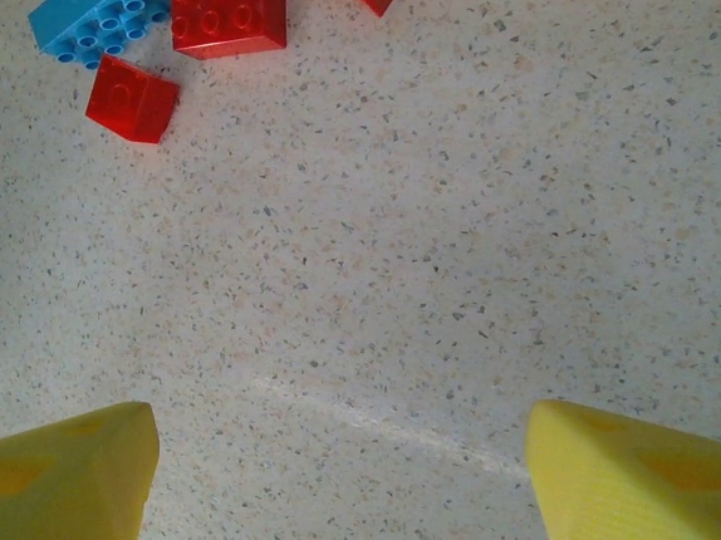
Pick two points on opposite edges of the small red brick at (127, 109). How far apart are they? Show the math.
Physical span ≈ 3.2 cm
Edges: (116, 134), (144, 72)
Span in pixels = √((144 − 116)² + (134 − 72)²) = 68 px
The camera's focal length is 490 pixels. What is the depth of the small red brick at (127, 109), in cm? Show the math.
Distance from the camera = focal length × physical span / span in pixels = 490 × 3.2 / 68 = 23.1 cm
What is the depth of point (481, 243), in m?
0.195
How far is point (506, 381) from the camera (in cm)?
19.6
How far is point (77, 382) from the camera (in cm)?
29.3
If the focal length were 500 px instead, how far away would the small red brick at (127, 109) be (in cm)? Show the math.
Distance from the camera = focal length × physical span / span in pixels = 500 × 3.2 / 68 = 23.5 cm
